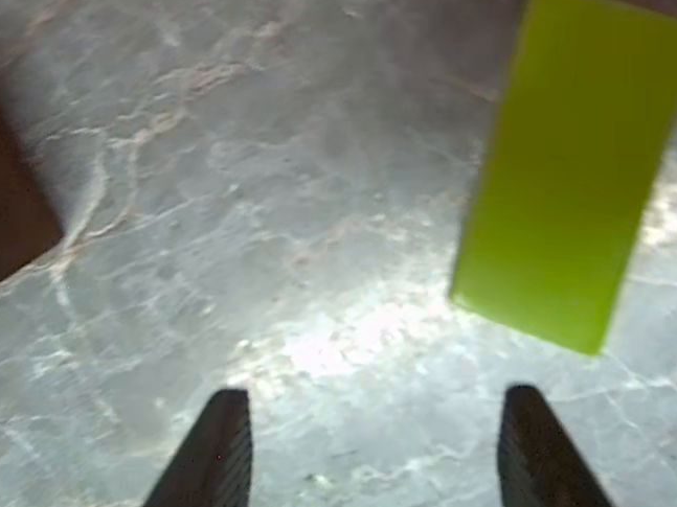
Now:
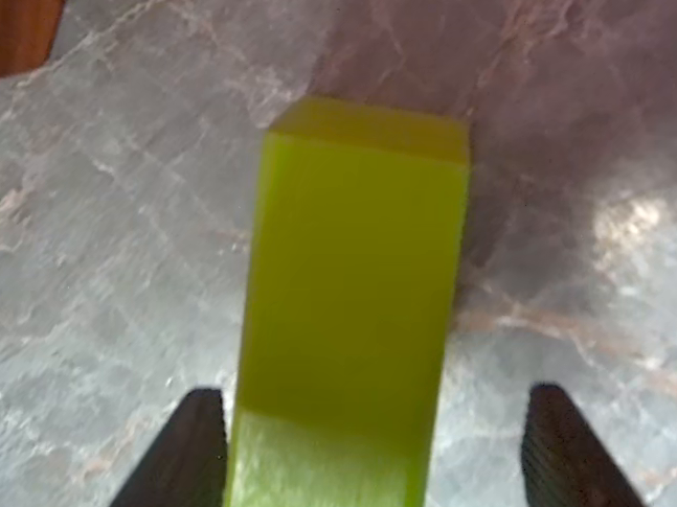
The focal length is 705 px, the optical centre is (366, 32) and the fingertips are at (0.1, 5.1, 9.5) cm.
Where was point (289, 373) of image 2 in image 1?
[520, 192]
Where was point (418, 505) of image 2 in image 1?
[609, 307]
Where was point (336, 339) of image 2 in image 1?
[564, 170]
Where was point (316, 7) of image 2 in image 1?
out of view
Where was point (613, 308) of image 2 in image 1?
out of view
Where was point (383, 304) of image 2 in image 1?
[608, 148]
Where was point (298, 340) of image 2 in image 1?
[532, 167]
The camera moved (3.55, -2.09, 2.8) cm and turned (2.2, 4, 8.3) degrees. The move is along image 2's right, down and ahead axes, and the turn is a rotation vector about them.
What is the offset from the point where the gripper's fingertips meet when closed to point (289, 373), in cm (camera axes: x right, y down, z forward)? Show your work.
Match in image 1: (520, 192)
Lens distortion: small
Corrected for the turn = (520, 192) rotated by (-2.2, -4, -8.3) degrees = (494, 198)
Parallax in x = 494 - 289 = 205 px
Pixels from centre = 494 - 366 = 128 px
Depth = (focal length * move right - pixels from centre * move ahead) / parallax = (705 * 3.55 - 128 * 2.8) / 205 = (2502.75 - 358.4) / 205 = 2144.35 / 205 = 10.5 cm
Right of the camera ~ -1.1 cm
Down from the camera ~ 4.7 cm
From the fingertips = (right, down, depth) - fingertips = (-1.1, 4.7, 10.5) - (0.1, 5.1, 9.5) = (-1.2, -0.4, 1.0) cm
Between the fingers? maybe
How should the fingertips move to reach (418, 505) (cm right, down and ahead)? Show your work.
Match in image 1: (609, 307)
Lens distortion: small
Corrected for the turn = (609, 307) rotated by (-2.2, -4, -8.3) degrees = (597, 297)
Parallax in y = 297 - 505 = -208 px
Pixels from centre = 297 - 32 = 265 px
Depth = (focal length * move down - pixels from centre * move ahead) / parallax = (705 * (-2.09) - 265 * 2.8) / (-208) = (-1473.45 - 742) / (-208) = -2215.45 / (-208) = 10.7 cm
Right of the camera ~ 0.8 cm
Down from the camera ~ 6.8 cm
From the fingertips = (right, down, depth) - fingertips = (0.8, 6.8, 10.7) - (0.1, 5.1, 9.5) = (0.7, 1.7, 1.2) cm
Between the fingers? no
